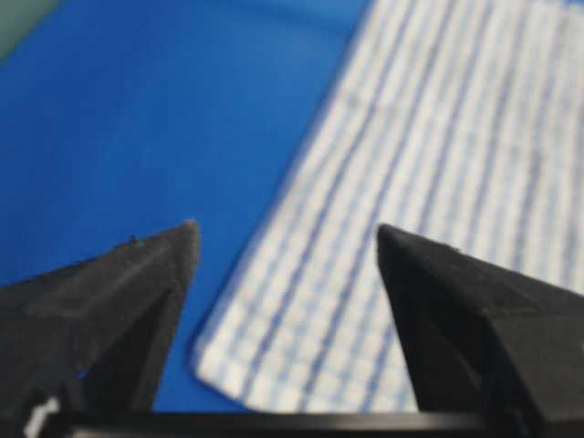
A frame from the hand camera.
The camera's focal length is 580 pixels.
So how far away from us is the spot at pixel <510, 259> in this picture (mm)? About 322 mm
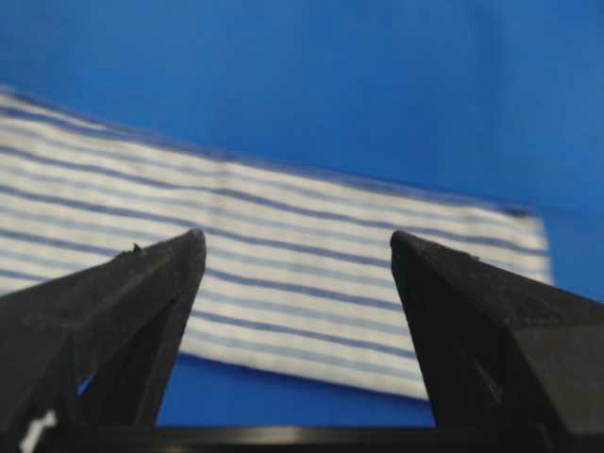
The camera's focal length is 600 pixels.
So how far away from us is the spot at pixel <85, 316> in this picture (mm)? About 97 mm
